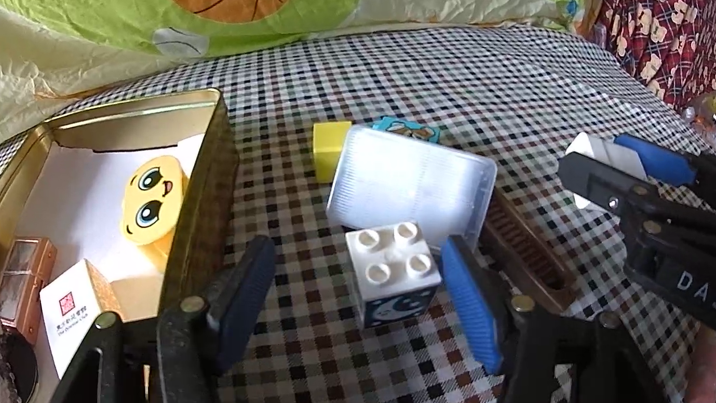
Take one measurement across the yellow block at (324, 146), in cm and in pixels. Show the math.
True size ≈ 3.6 cm
Edge pixels: (315, 176), (333, 121)
Size in the image = √((333 - 315)² + (176 - 121)²) = 58 px
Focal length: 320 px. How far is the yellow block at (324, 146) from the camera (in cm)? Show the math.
Depth = focal length · true size / size in the image = 320 · 3.6 / 58 = 19.9 cm
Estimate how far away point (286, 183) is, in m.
0.200
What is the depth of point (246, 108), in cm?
26.6
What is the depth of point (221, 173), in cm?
17.0
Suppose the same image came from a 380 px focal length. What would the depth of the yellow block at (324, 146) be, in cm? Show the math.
Depth = focal length · true size / size in the image = 380 · 3.6 / 58 = 23.6 cm
